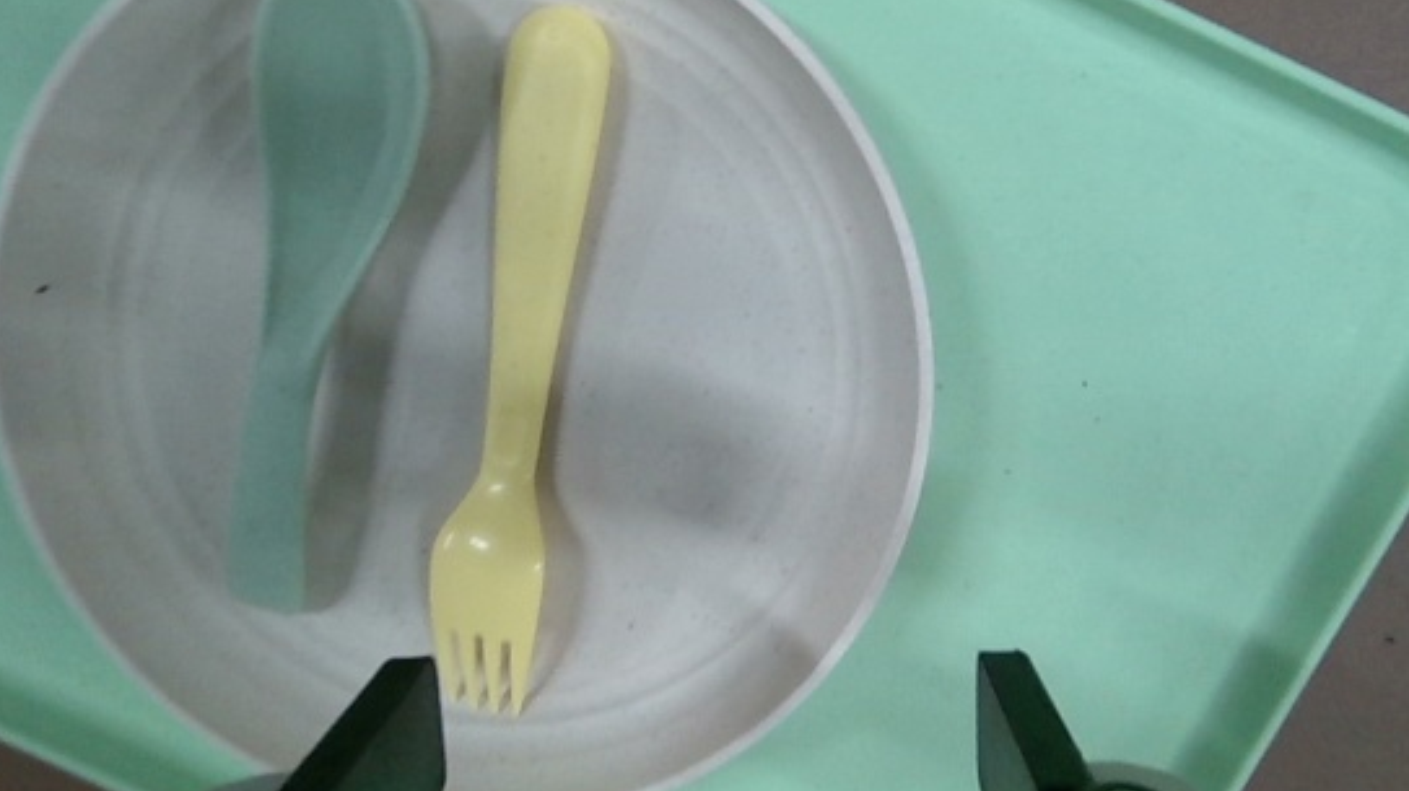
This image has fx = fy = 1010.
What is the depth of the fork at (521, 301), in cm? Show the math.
Physical size ≈ 16.0 cm
Endpoints: (470, 703), (560, 6)
Size in pixels = √((560 - 470)² + (703 - 6)²) = 703 px
Depth = focal length · physical size / size in pixels = 1010 · 16.0 / 703 = 23.0 cm
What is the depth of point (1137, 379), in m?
0.220
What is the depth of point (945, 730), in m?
0.235
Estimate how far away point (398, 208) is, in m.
0.213
